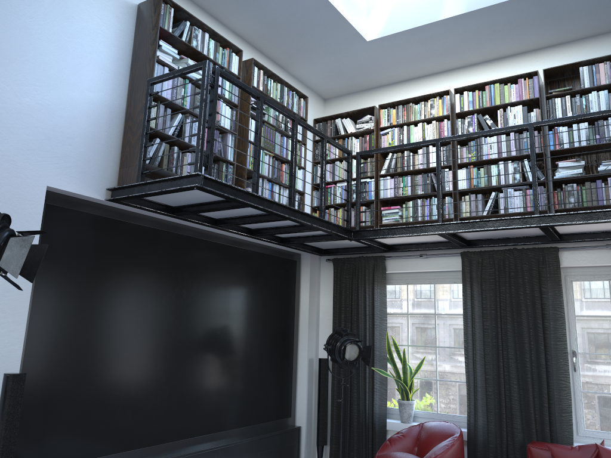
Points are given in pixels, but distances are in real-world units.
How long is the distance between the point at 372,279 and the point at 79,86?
3.65 meters

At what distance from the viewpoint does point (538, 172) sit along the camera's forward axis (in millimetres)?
5131

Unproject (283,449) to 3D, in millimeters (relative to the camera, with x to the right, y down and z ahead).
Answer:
(-232, 2576, 5622)

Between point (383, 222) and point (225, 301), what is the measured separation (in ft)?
6.42

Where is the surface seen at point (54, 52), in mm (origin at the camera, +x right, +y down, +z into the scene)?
(-1777, -1099, 3745)

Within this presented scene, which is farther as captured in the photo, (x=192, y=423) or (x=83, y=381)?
(x=192, y=423)

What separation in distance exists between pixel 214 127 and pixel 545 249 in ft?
11.2

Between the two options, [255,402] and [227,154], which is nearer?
[227,154]

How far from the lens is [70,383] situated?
373 cm

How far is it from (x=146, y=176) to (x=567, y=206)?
380cm

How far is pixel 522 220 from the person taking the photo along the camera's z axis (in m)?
4.49

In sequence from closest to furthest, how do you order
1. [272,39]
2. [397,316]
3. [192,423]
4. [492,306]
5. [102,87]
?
1. [102,87]
2. [192,423]
3. [492,306]
4. [272,39]
5. [397,316]

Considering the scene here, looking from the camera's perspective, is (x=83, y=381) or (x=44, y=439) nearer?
(x=44, y=439)

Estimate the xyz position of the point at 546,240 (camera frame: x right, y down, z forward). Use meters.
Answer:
(2.35, 0.32, 5.17)

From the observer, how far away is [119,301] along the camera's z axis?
4143mm

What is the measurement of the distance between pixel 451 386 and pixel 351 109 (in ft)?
11.5

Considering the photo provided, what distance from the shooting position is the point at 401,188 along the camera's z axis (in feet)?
19.3

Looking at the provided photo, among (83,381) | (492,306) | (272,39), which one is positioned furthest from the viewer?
(272,39)

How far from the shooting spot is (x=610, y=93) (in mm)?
4941

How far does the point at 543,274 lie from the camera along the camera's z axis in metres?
5.10

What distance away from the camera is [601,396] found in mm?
4824

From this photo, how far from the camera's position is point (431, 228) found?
4.91 metres

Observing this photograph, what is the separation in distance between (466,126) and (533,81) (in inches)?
30.3
